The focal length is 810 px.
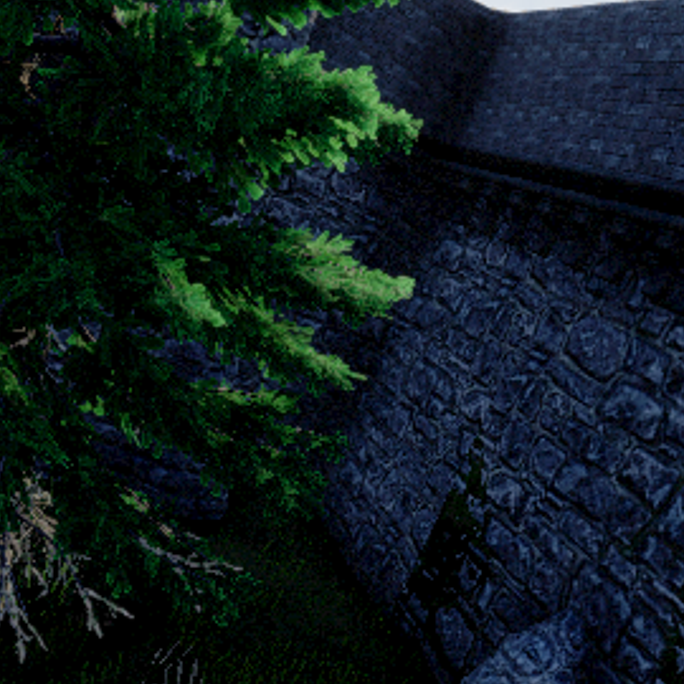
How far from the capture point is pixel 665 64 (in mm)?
11585

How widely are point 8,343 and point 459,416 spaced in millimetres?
9993

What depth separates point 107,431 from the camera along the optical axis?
1407 cm

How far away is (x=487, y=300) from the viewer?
1462 cm

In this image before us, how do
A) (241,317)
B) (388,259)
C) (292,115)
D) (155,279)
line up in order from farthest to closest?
(388,259) > (241,317) > (292,115) > (155,279)

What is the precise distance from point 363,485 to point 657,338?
7.70m

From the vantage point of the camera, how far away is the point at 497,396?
43.8ft

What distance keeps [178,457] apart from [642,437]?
25.8 feet

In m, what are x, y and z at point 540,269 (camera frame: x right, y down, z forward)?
(3.33, -1.10, 13.46)

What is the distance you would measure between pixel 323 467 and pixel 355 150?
43.0 ft

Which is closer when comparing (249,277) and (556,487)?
(249,277)

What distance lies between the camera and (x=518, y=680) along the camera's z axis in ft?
31.1

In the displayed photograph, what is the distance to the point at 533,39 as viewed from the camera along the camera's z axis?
15.2m

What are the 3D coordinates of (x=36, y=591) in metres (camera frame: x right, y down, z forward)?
(-3.72, 3.14, 10.08)

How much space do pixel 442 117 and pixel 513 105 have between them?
7.19ft

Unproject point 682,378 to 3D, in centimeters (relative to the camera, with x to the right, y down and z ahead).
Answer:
(432, 48, 989)

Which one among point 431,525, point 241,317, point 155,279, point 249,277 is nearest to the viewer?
point 155,279

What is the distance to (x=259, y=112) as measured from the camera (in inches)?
176

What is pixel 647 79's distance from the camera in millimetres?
11825

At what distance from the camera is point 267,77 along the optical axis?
13.6 ft

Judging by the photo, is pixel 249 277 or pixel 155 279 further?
pixel 249 277

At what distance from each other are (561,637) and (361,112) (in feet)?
25.4
